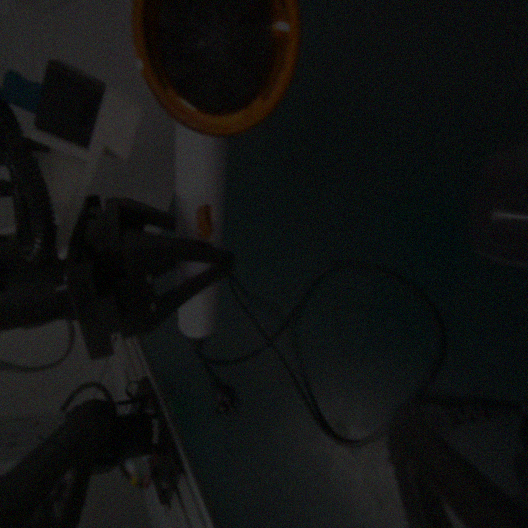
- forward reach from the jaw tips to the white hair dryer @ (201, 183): 0.13m
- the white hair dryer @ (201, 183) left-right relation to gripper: left
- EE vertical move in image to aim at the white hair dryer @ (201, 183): up
